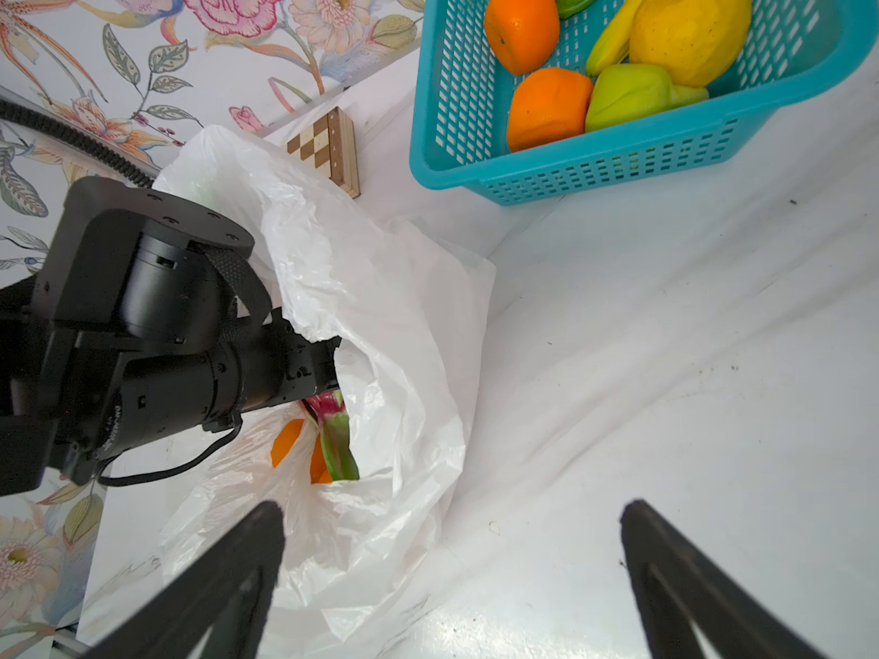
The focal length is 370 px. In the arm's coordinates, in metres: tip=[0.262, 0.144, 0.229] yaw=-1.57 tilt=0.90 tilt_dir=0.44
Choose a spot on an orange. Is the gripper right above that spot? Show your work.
Orange: pixel (284, 442)
Going straight down, the gripper lands at: (582, 469)
Offset right in the picture ≈ -0.252 m
Offset up in the picture ≈ 0.020 m
Picture right, in the arm's axes = (cos(yaw), sin(yaw)) = (cos(-1.57), sin(-1.57)) = (0.001, -1.000)
Picture up, in the arm's axes = (-sin(yaw), cos(yaw)) = (1.000, 0.001)
Move = offset right · picture right + offset up · picture up = -0.252 · (0.001, -1.000) + 0.020 · (1.000, 0.001) = (0.020, 0.252) m
New position = tip + move = (0.262, 0.144) + (0.020, 0.252) = (0.282, 0.396) m
Length of the move = √(0.020² + 0.252²) = 0.253 m
Lined up (within 0.02 m)? 0.253 ≥ 0.02, so no
